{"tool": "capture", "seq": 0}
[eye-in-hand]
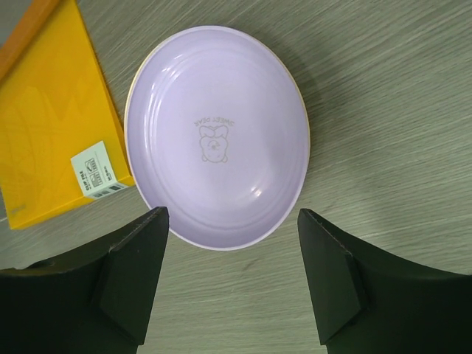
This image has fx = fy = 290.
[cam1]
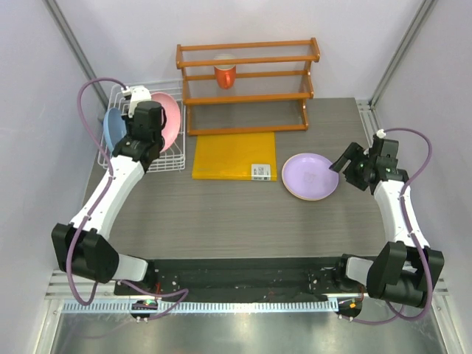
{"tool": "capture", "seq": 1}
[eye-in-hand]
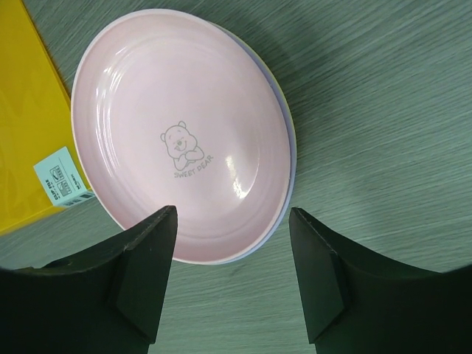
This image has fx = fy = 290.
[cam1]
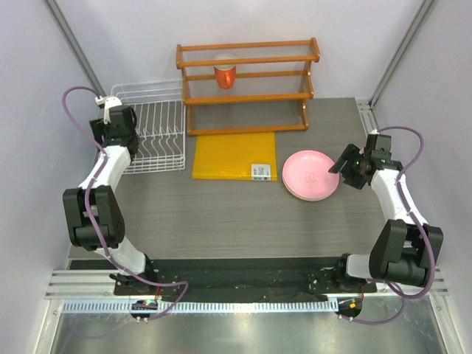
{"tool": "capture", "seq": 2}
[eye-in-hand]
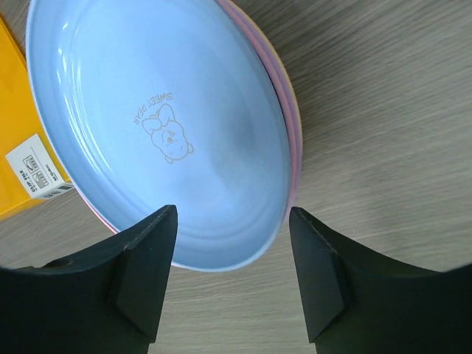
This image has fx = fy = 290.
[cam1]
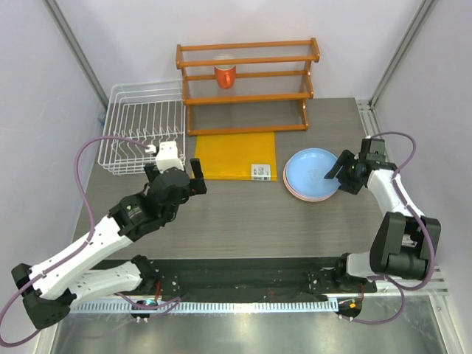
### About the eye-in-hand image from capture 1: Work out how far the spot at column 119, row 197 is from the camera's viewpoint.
around 279 mm

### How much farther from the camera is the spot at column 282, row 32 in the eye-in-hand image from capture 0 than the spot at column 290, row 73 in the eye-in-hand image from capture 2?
59 mm

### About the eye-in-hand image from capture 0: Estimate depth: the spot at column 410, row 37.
around 203 mm

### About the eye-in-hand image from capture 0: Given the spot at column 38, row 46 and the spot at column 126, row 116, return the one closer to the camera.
the spot at column 126, row 116

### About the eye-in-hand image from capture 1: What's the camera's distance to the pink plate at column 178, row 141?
around 245 mm

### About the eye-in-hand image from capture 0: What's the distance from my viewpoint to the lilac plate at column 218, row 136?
around 274 mm

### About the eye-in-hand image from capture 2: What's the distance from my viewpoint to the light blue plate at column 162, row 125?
around 194 mm

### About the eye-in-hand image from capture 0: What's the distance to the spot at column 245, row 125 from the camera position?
around 258 mm

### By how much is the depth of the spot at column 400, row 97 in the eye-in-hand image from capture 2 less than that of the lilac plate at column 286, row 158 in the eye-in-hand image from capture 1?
31 mm

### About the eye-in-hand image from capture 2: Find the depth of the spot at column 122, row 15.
around 165 mm

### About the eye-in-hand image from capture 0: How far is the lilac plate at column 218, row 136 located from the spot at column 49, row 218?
around 340 mm

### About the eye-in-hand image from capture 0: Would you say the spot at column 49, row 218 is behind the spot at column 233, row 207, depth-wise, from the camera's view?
yes

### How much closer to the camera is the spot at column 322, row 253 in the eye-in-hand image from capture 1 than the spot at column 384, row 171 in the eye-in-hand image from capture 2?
91 mm

